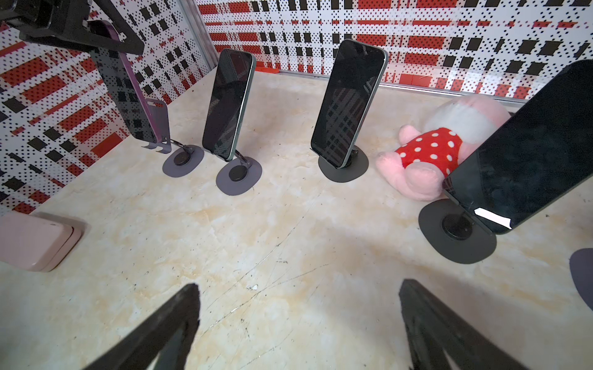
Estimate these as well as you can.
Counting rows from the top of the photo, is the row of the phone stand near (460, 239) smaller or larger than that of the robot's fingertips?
smaller

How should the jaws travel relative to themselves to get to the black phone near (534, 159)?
right: 21.5 cm, then up: 1.9 cm, then forward: 11.1 cm

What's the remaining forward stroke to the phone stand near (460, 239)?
13.7 cm

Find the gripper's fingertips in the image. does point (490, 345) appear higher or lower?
lower

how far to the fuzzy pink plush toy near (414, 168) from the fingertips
21.3 cm

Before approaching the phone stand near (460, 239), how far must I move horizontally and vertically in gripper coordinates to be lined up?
right: 20.4 cm, then down: 9.2 cm

